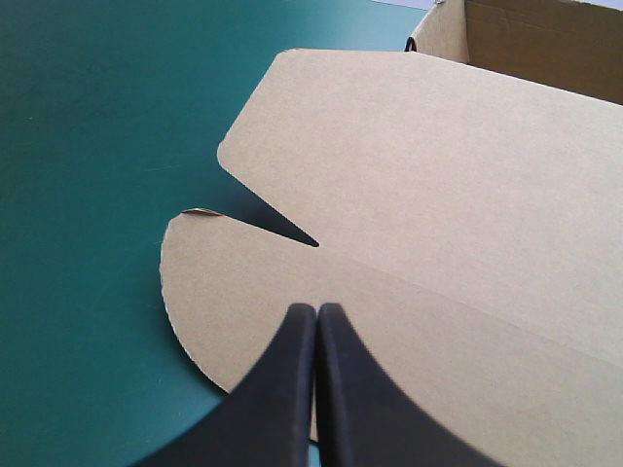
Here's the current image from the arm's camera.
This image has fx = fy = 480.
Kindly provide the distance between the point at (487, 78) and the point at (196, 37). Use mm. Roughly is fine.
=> Roughly 390 millimetres.
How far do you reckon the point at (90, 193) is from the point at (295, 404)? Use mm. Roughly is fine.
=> Roughly 349 millimetres.
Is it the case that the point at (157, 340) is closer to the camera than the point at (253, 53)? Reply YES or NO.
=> YES.
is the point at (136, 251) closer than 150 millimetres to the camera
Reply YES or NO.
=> NO.
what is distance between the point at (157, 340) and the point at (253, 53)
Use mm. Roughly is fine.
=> Roughly 375 millimetres.
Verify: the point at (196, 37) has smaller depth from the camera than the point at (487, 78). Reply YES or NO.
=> NO.
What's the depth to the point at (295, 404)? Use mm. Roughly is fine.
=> Roughly 76 millimetres.
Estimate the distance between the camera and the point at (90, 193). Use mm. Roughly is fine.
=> Roughly 378 millimetres.
